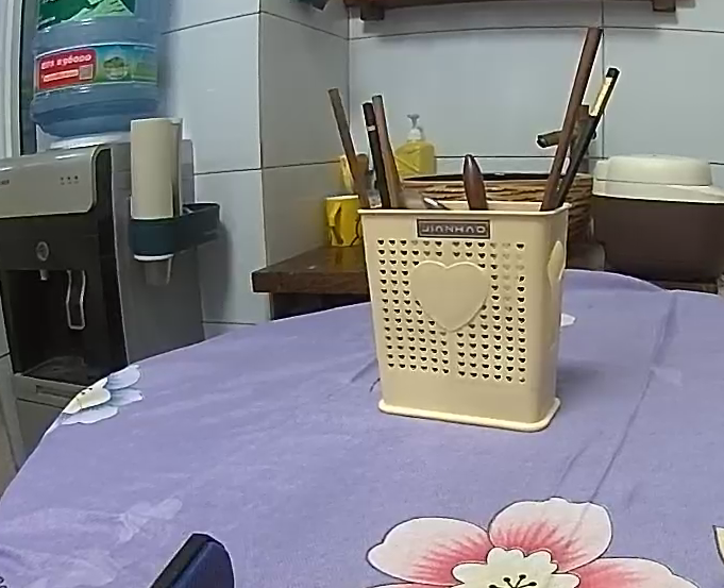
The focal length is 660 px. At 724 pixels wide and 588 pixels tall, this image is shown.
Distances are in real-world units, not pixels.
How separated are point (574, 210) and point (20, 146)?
1110 millimetres

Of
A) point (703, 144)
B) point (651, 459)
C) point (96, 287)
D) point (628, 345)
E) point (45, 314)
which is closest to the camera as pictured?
point (651, 459)

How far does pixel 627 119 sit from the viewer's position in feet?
4.236

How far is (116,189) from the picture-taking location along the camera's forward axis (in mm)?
1040

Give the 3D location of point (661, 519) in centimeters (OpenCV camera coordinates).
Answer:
(15.9, 12.2, 31.2)

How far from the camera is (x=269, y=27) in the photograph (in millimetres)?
1170

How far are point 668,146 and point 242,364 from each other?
107.0cm

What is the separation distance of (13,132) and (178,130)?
18.23 inches

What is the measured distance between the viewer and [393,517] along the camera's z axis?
1.142ft

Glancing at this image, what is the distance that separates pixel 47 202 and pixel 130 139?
0.602ft

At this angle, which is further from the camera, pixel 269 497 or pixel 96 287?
pixel 96 287

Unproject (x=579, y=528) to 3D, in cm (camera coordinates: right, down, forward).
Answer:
(11.2, 12.4, 31.5)

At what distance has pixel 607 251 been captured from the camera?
3.136ft

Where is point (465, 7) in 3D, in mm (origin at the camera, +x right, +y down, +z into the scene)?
(207, -650, 1373)

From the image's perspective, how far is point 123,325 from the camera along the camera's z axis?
1.088 meters

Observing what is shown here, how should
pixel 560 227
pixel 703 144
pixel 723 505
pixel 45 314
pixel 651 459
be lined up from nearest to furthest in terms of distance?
pixel 723 505 → pixel 651 459 → pixel 560 227 → pixel 45 314 → pixel 703 144

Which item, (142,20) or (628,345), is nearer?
(628,345)

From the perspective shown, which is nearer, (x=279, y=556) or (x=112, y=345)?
(x=279, y=556)

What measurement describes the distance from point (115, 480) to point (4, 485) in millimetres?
977

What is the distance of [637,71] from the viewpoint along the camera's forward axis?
1.262m

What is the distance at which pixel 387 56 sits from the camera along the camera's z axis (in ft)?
4.806

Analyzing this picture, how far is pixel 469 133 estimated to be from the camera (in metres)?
1.429

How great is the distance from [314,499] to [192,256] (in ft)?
3.154
